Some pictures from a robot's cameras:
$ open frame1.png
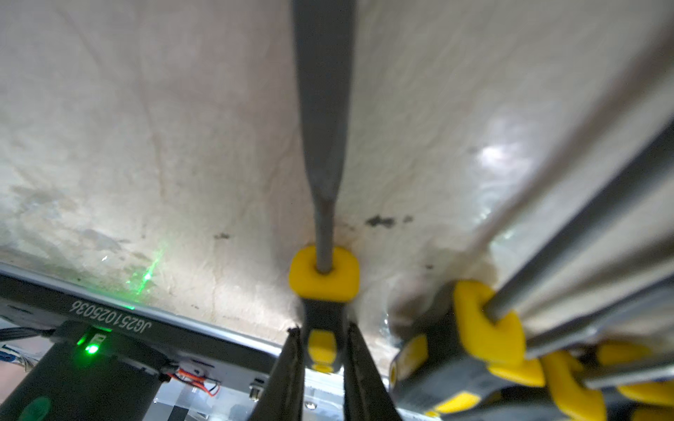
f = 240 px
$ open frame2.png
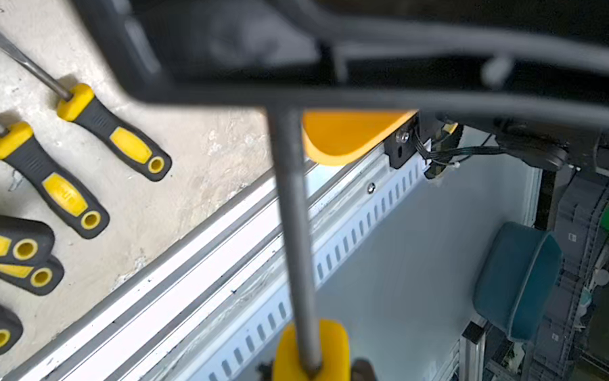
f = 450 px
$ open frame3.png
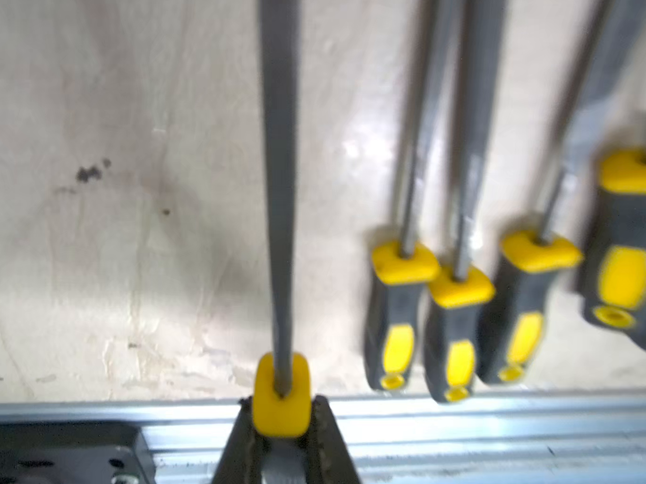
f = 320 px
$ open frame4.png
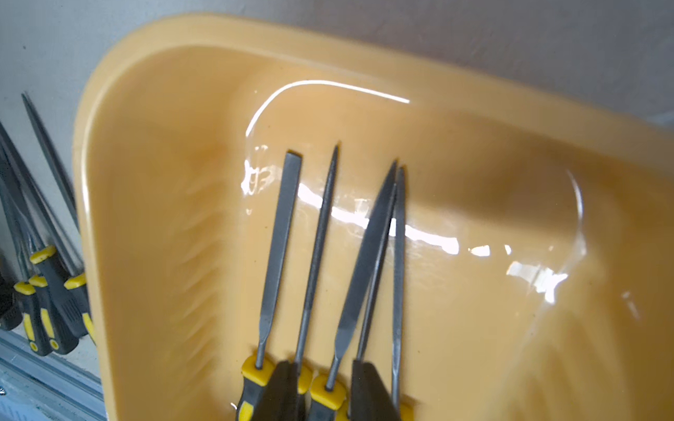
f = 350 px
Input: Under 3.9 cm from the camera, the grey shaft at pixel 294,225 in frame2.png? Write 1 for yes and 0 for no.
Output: 0
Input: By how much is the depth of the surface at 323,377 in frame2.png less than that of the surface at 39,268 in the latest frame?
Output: 13.5 cm
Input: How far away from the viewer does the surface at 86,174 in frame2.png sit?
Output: 21.3 cm
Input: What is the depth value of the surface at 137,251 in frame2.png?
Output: 25.0 cm
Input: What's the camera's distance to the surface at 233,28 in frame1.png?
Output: 3.4 cm
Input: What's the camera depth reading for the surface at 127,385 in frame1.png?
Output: 13.7 cm
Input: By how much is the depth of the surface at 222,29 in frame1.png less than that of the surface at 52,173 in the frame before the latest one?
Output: 3.3 cm
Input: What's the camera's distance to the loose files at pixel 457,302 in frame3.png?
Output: 9.6 cm
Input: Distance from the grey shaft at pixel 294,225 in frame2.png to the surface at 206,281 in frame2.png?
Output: 22.9 cm
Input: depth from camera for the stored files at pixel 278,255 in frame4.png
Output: 16.3 cm
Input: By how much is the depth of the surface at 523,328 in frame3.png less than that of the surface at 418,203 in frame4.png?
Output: 3.0 cm
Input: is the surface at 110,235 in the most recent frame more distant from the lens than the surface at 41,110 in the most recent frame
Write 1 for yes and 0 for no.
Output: 0
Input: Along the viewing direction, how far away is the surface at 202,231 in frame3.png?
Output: 8.2 cm
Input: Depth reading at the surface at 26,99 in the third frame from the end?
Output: 18.4 cm
